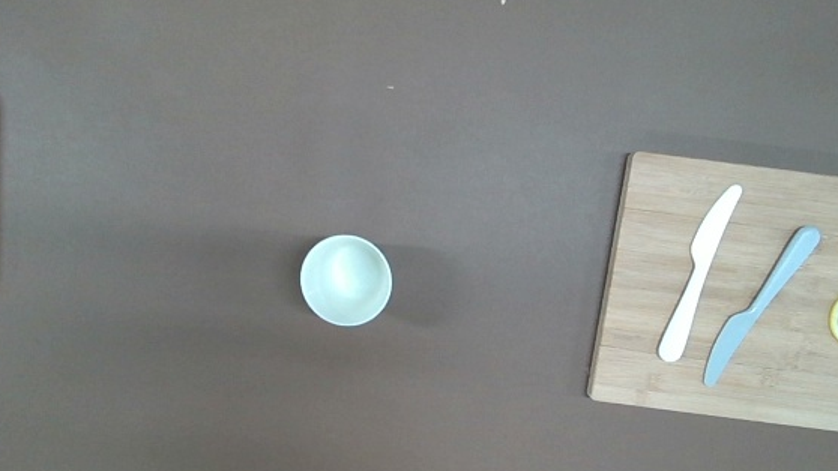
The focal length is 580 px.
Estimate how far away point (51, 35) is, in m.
0.537
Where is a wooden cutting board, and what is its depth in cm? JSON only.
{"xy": [789, 375], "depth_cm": 55.3}
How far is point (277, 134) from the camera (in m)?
0.546
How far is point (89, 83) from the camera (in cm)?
54.3
